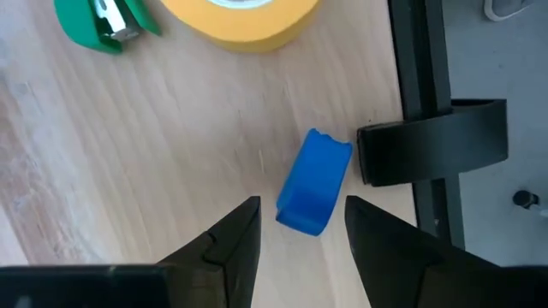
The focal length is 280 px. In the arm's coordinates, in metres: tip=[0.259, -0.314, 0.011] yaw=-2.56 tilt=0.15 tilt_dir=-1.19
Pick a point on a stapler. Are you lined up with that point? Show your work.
Stapler: pixel (101, 22)
Where the gripper would land: (301, 205)
Error right in the picture ~ -0.073 m
Error up in the picture ~ 0.068 m
Picture right, in the arm's axes = (cos(yaw), sin(yaw)) = (cos(-2.56), sin(-2.56)) = (-0.836, -0.549)
Picture up, in the arm's axes = (-sin(yaw), cos(yaw)) = (0.549, -0.836)
Move = error right * picture right + error up * picture up = -0.073 * (-0.836, -0.549) + 0.068 * (0.549, -0.836) = (0.098, -0.017) m
New position = tip + move = (0.259, -0.314) + (0.098, -0.017) = (0.357, -0.331) m
Distance to move = sqrt(0.098**2 + (-0.017)**2) = 0.099 m
Lined up (within 0.02 m)? 0.099 >= 0.02, so no
